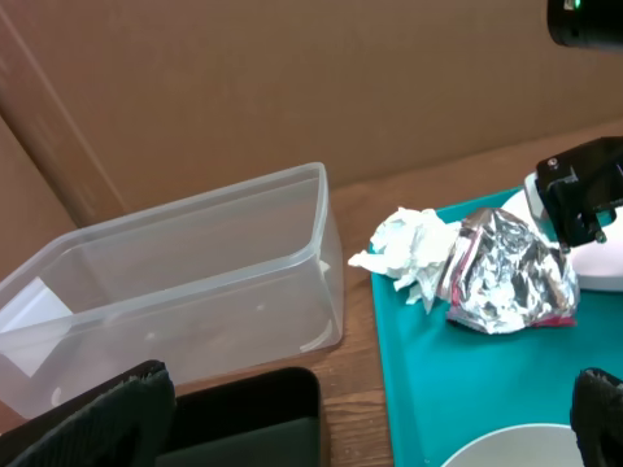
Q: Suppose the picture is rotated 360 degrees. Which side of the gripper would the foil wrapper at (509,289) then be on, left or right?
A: right
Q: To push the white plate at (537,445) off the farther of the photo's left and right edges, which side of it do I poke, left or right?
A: right
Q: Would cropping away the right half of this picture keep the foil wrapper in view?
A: no
